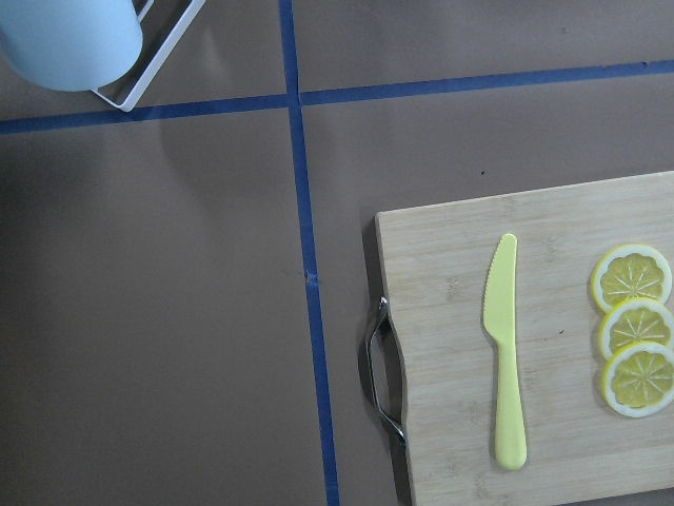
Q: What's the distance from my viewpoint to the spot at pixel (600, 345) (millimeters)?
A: 363 millimeters.
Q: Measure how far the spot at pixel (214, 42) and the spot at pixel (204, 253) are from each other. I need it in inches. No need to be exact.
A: 6 inches.
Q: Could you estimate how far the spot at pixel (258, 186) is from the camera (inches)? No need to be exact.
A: 14 inches.
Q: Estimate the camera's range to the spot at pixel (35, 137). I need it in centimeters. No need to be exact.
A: 36 centimeters.
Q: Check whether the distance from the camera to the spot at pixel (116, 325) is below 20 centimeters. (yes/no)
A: No.
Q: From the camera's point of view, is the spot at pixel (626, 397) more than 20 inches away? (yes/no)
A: No.
